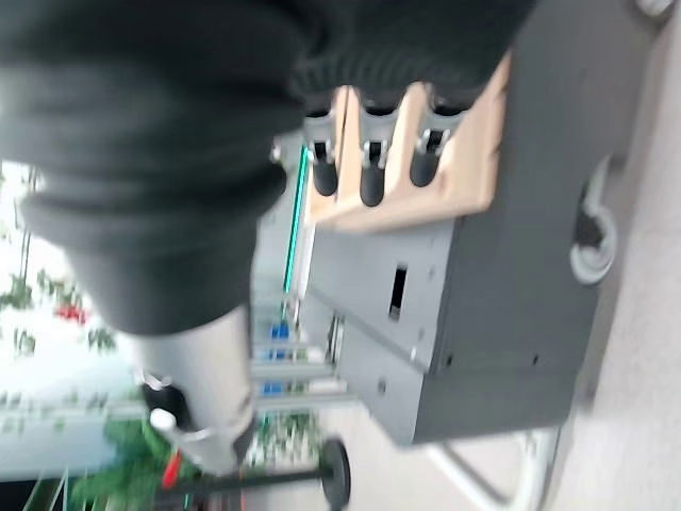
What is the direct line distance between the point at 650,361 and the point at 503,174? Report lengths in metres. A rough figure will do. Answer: 0.38 metres
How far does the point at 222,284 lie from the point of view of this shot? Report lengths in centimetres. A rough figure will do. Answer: 8 centimetres
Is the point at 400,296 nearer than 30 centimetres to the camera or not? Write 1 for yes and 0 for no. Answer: 0
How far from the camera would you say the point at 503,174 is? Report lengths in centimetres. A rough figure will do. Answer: 42 centimetres
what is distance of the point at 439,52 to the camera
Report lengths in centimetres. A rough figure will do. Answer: 7 centimetres
